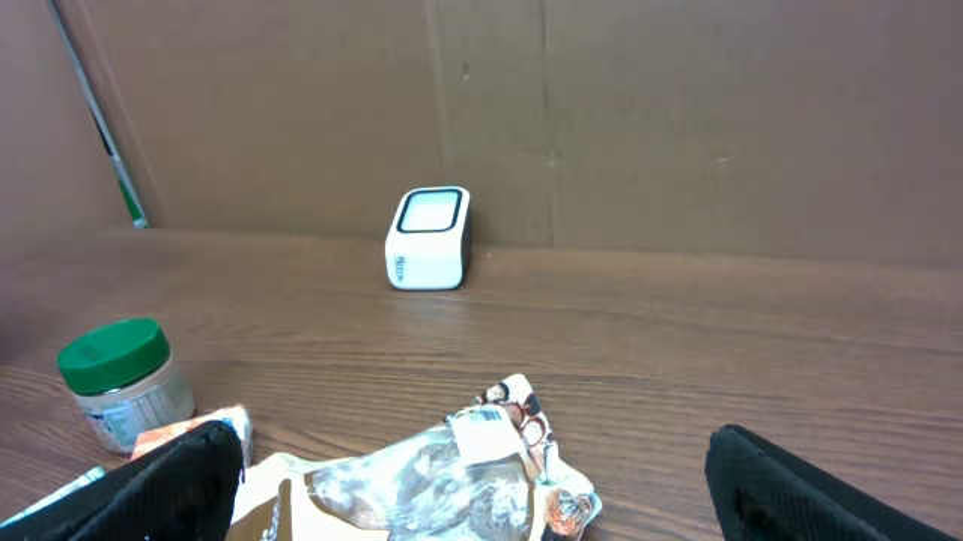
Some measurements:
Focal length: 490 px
Input: To shove the green lid toward the middle of the image, which side of it do you press on, left or right?
Output: left
Input: Moving the green lid away from the photo's centre by pushing: which side is the pusher on, right or left?
Output: right
